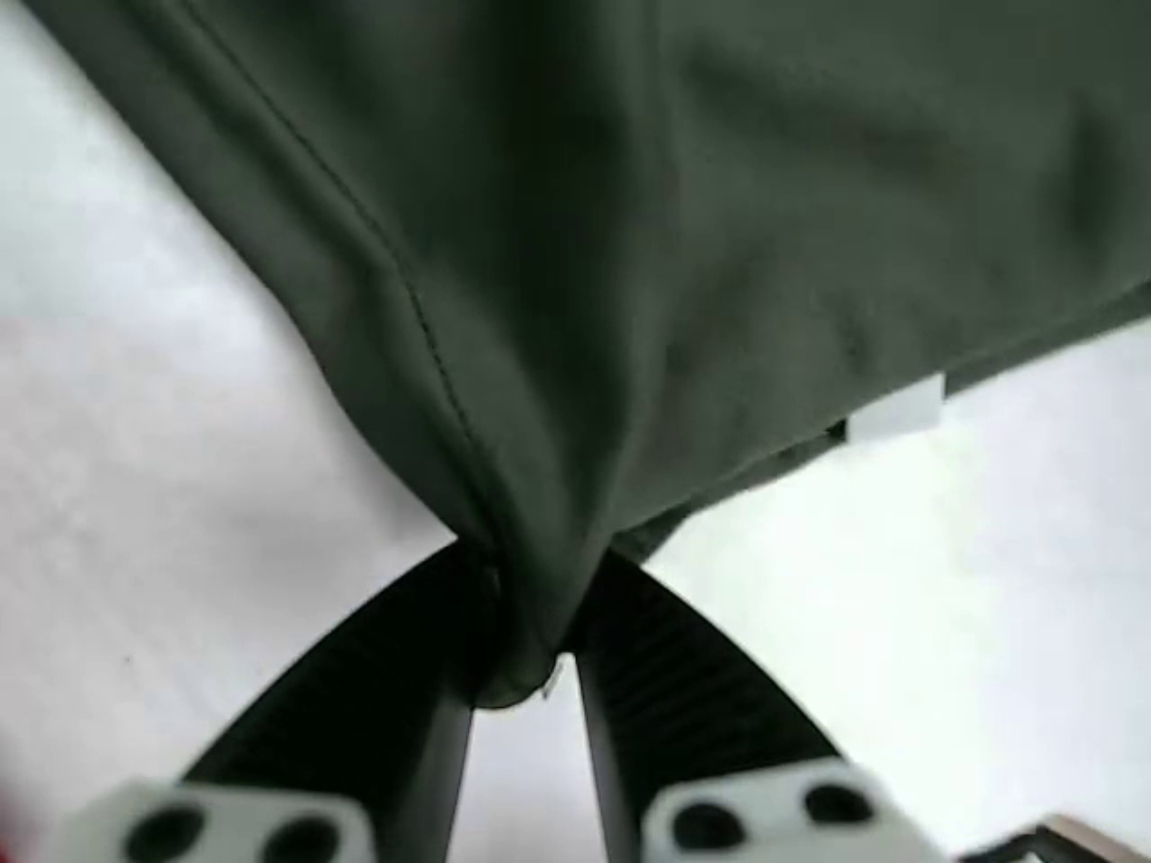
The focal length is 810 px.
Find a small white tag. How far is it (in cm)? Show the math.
Pixel: (912, 409)
Endpoints: (847, 435), (942, 397)
Size in the image = √((942 − 847)² + (435 − 397)²) = 102 px
Physical size ≈ 1.6 cm
Depth = focal length × physical size ÷ size in the image = 810 × 1.6 ÷ 102 = 12.7 cm
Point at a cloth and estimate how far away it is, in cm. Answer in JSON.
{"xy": [597, 252], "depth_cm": 12.1}
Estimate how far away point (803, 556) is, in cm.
14.8
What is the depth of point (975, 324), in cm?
12.4
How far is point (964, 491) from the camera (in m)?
0.143
